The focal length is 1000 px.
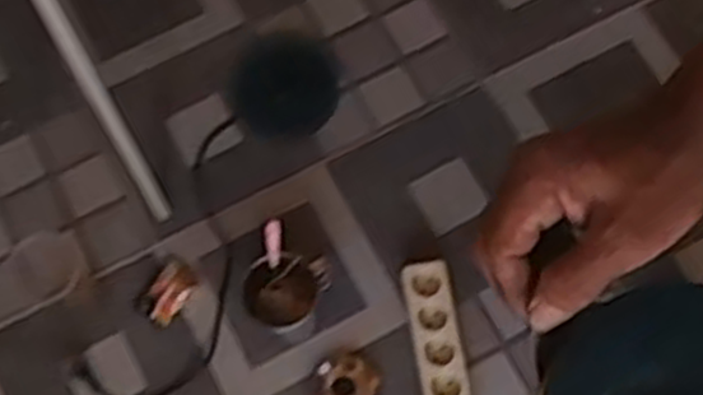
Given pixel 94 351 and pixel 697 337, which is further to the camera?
pixel 94 351

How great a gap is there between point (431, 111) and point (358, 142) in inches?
4.06

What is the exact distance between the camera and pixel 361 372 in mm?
1210

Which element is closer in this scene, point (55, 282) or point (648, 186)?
point (648, 186)

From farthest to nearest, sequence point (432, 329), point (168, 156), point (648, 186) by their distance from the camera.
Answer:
point (168, 156) > point (432, 329) > point (648, 186)

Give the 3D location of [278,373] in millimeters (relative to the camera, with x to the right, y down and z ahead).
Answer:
(-88, 212, 1194)

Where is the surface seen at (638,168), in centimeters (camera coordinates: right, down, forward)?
(12.1, -1.2, 41.7)

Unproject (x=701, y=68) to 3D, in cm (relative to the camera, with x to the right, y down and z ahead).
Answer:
(15.4, -5.7, 43.9)

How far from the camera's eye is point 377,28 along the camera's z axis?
1.35 meters

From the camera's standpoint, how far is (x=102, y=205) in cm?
127.7

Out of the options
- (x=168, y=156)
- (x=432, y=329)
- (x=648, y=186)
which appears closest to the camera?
(x=648, y=186)

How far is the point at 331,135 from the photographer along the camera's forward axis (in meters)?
1.30

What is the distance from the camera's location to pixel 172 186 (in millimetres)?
1284

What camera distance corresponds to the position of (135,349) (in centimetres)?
120.7

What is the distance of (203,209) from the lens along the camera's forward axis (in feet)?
4.17

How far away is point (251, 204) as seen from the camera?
50.30 inches

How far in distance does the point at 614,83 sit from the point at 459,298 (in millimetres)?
366

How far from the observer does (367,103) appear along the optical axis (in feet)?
4.31

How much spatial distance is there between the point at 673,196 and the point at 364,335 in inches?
31.86

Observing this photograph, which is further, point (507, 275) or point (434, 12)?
point (434, 12)

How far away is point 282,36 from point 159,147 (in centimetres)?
22.2

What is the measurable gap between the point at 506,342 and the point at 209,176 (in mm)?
430

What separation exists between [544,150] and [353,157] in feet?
2.84
